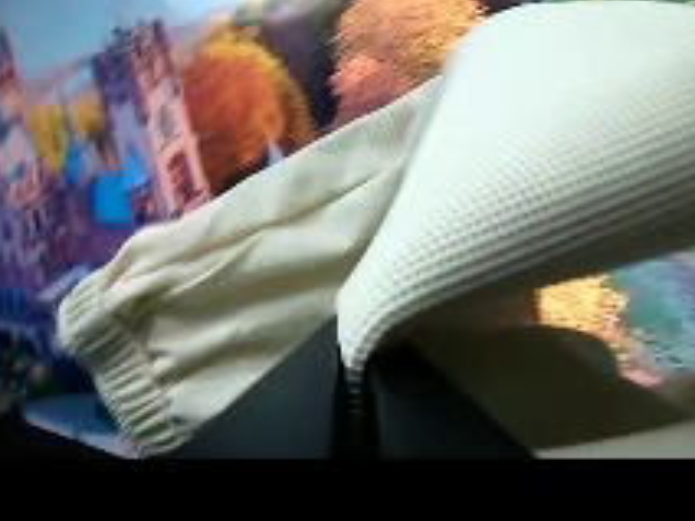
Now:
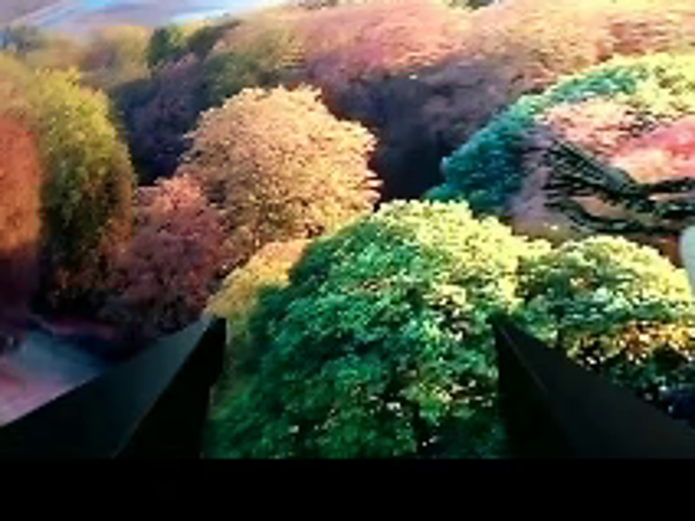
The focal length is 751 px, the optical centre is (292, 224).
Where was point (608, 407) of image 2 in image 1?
on the gripper
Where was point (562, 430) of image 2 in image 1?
on the gripper
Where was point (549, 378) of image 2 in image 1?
on the gripper
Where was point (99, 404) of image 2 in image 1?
on the gripper
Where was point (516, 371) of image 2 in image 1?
on the gripper
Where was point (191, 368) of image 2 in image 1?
on the gripper
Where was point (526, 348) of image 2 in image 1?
on the gripper
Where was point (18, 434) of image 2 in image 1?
on the gripper
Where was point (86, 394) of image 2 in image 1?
on the gripper
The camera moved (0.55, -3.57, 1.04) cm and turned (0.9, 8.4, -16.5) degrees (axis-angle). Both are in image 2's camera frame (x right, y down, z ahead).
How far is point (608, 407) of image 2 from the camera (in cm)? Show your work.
In image 1: it moves with the camera, so can't triangulate
Estimated depth ≈ 11.9 cm
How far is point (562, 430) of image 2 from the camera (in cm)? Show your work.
In image 1: it moves with the camera, so can't triangulate
Estimated depth ≈ 12.3 cm
